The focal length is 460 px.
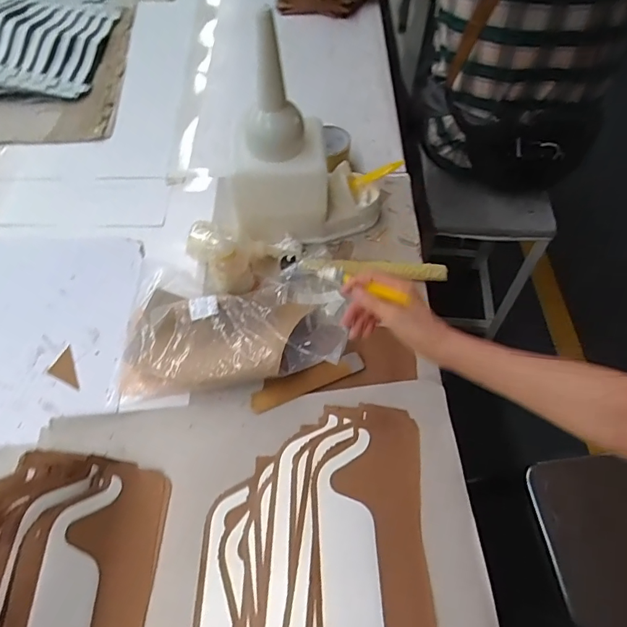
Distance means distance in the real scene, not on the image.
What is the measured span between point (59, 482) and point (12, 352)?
0.26 metres

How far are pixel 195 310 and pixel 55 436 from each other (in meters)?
0.25

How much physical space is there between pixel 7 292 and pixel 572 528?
1076mm

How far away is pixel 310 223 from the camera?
739mm

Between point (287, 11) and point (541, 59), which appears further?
point (287, 11)

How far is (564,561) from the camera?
2.824 feet

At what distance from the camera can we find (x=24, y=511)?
51.7 centimetres

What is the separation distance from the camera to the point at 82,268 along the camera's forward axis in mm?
777

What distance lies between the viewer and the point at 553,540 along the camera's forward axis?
34.42 inches

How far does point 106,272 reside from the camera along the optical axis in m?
0.77

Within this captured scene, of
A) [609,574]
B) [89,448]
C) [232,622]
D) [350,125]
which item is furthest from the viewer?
[350,125]

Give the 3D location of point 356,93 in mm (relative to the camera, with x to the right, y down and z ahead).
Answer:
(103, -527, 1108)

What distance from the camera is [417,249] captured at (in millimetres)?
791

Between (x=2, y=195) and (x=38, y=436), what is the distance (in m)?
0.50

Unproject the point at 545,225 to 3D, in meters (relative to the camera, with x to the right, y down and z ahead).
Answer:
(0.535, -0.203, 1.066)

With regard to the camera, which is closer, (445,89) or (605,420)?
(605,420)

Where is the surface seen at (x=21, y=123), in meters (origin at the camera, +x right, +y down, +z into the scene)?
(-0.634, -0.412, 1.004)

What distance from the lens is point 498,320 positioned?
4.666ft

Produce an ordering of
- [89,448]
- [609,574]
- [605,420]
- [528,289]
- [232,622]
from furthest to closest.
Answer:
1. [528,289]
2. [609,574]
3. [89,448]
4. [232,622]
5. [605,420]

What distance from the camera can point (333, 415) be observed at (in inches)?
24.93

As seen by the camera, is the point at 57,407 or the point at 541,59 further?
the point at 541,59

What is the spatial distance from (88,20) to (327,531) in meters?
1.31

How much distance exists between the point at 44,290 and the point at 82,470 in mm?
336
